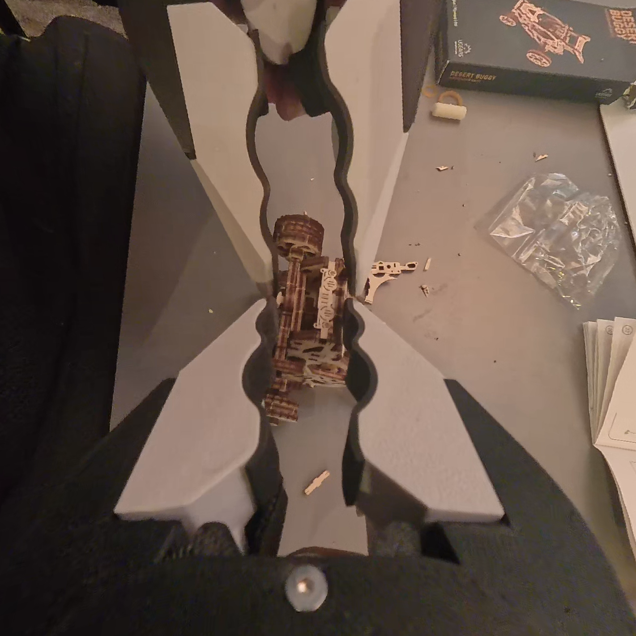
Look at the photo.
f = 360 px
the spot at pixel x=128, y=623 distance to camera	4.3 cm
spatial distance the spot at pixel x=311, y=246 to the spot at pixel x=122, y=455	10.6 cm
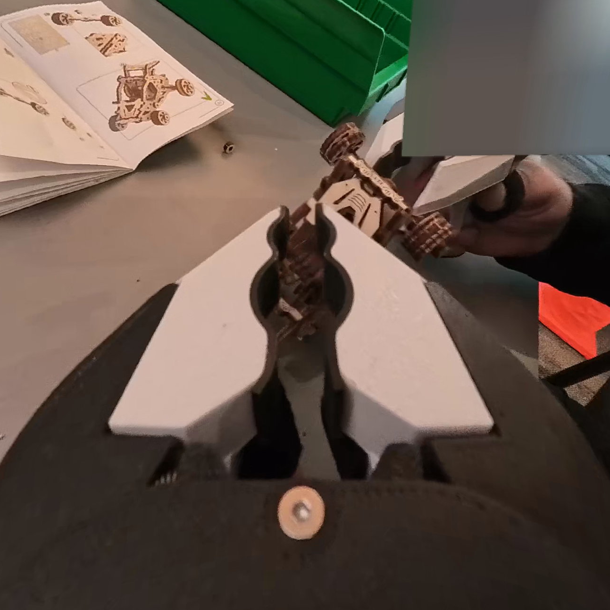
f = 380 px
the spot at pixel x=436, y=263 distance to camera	31.8 cm
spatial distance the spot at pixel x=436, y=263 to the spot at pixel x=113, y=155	25.5 cm
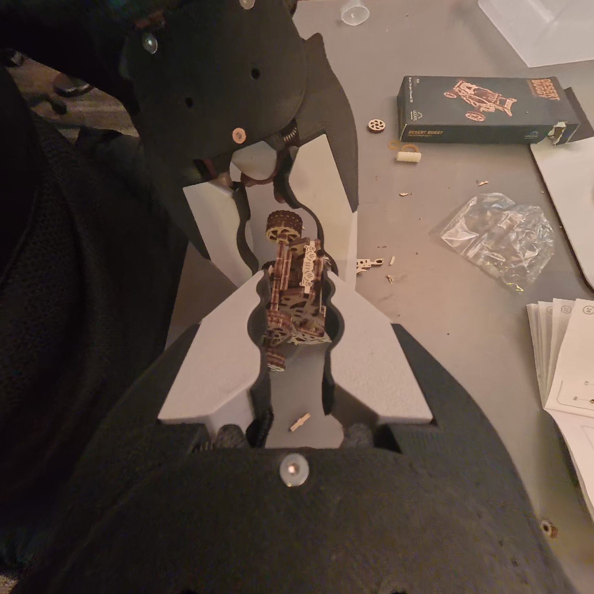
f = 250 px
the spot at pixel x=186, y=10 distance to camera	9.2 cm
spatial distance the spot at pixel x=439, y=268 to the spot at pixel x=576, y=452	16.2 cm
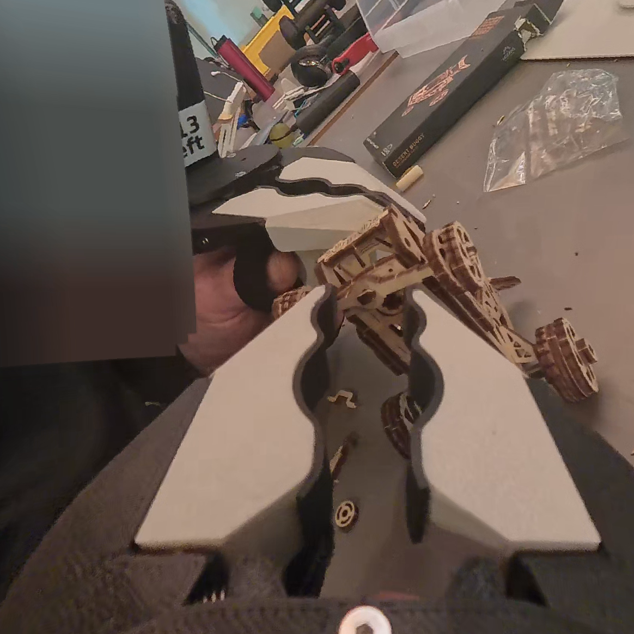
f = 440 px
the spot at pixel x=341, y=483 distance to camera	23.9 cm
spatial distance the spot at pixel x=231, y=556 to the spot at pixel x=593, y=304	19.1 cm
